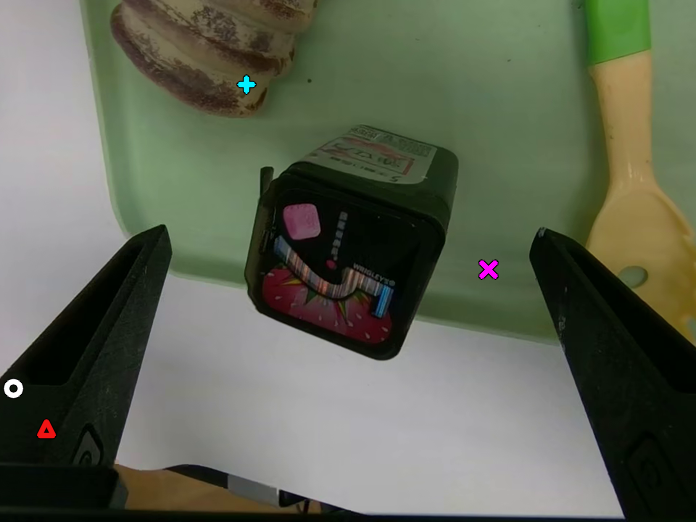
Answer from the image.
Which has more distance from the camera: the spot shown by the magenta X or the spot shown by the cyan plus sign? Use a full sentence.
Comparing how far the spot shown by the cyan plus sign and the spot shown by the magenta X are from the camera, the farther is the spot shown by the magenta X.
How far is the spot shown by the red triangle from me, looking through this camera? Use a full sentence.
The spot shown by the red triangle is at a depth of 62 millimetres.
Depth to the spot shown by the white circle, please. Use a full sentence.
The spot shown by the white circle sits 67 millimetres from the camera.
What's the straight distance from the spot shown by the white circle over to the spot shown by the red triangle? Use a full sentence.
Measured point to point, the spot shown by the white circle and the spot shown by the red triangle are 11 millimetres apart.
